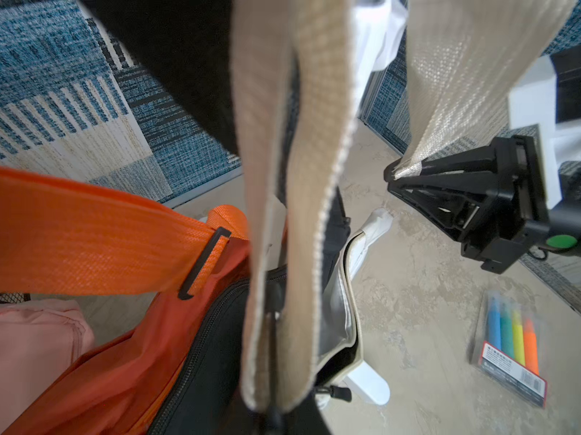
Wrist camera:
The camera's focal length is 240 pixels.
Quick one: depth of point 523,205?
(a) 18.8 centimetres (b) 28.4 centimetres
a
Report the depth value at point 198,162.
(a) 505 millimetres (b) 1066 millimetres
a
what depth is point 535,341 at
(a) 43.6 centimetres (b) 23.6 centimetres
a
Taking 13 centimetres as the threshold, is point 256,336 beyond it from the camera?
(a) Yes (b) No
b
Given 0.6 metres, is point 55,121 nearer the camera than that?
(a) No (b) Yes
b
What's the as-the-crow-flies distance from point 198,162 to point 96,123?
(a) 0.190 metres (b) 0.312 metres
a
